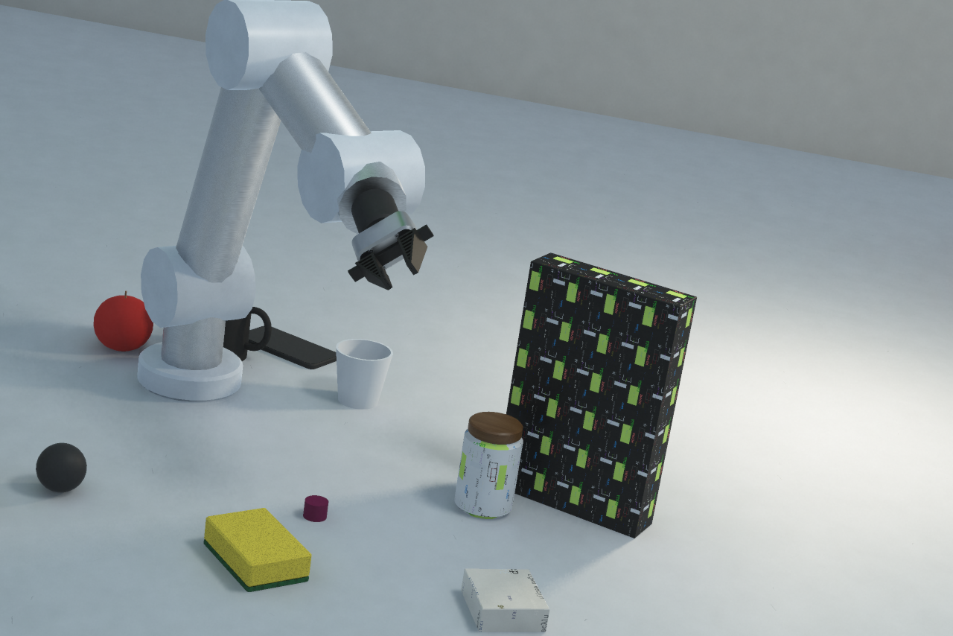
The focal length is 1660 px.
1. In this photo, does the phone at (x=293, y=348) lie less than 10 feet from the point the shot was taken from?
yes
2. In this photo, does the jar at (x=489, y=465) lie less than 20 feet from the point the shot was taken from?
yes
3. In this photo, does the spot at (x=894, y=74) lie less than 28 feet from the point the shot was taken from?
yes
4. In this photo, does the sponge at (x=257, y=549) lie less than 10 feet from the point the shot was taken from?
yes
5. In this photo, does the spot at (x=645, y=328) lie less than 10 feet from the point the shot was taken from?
yes
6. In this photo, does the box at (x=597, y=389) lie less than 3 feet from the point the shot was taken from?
no
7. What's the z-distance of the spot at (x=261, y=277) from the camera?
8.8 feet
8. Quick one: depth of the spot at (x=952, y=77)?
13.3 feet
